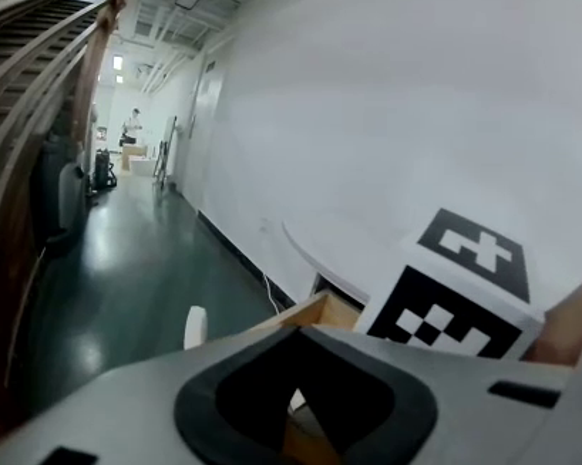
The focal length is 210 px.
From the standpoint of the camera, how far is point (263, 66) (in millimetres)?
1402

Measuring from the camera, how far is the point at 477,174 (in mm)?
567

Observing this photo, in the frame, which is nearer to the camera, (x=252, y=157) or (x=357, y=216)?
(x=357, y=216)

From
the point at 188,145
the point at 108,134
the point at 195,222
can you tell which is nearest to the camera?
the point at 195,222

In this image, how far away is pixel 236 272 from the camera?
154.2 centimetres

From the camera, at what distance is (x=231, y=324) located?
1074 mm

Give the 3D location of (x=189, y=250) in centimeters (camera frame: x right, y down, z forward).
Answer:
(-81.7, 15.4, 165.0)

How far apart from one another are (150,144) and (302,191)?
5.199 metres

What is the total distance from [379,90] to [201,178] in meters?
2.070

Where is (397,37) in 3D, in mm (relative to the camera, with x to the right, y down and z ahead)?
(477, -872, 687)

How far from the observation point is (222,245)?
73.94 inches

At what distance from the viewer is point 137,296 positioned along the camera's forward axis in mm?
1059

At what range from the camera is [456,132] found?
0.602 metres

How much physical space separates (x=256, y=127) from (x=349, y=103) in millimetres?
787

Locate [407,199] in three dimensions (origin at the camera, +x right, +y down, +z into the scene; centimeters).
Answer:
(44.8, -12.4, 75.6)

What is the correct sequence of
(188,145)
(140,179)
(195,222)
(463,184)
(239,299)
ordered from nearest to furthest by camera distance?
(463,184) < (239,299) < (195,222) < (188,145) < (140,179)

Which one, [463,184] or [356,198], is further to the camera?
[356,198]

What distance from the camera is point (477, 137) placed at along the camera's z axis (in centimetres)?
55.0

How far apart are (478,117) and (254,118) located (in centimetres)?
142.1

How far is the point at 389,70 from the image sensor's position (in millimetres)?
746

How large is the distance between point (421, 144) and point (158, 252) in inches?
70.52

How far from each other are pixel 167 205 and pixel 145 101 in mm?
3857

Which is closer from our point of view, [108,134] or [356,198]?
[356,198]
